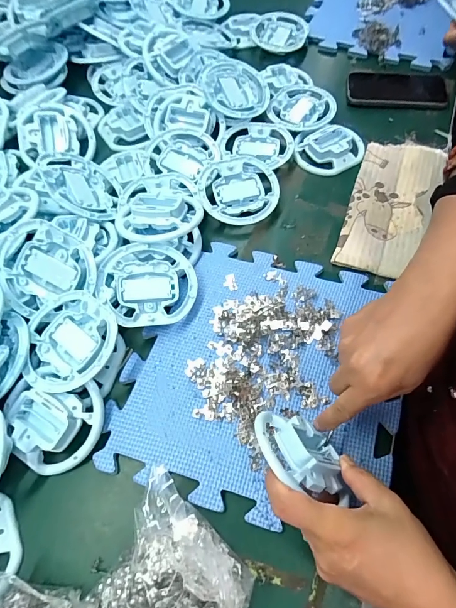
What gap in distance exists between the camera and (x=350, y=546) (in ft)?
0.703

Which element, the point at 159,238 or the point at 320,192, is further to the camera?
the point at 320,192

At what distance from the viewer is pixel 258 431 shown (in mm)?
280

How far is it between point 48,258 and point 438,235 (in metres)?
0.386

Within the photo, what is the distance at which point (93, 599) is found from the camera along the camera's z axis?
11.45 inches

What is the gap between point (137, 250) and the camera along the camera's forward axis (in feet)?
1.439

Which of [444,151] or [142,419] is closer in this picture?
[142,419]

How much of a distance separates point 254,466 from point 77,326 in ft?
0.755

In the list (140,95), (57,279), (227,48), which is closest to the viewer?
(57,279)

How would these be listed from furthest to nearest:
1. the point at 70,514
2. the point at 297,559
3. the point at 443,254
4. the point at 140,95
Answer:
the point at 140,95
the point at 70,514
the point at 297,559
the point at 443,254

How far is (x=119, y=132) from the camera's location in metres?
0.596

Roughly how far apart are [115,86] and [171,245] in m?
0.364

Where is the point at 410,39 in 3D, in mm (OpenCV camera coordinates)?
(330, -464, 652)

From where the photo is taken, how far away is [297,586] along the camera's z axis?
0.289 metres

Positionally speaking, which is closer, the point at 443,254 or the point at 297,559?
the point at 443,254

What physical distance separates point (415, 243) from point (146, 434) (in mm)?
383

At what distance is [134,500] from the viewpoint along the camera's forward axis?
1.125 feet

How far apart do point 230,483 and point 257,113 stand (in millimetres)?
513

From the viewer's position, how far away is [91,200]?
496mm

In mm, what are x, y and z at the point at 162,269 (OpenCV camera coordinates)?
(-71, -36, 441)

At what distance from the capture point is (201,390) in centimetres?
37.7

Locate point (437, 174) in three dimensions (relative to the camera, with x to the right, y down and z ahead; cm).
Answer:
(29.6, -17.7, 49.4)

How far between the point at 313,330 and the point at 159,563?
257mm
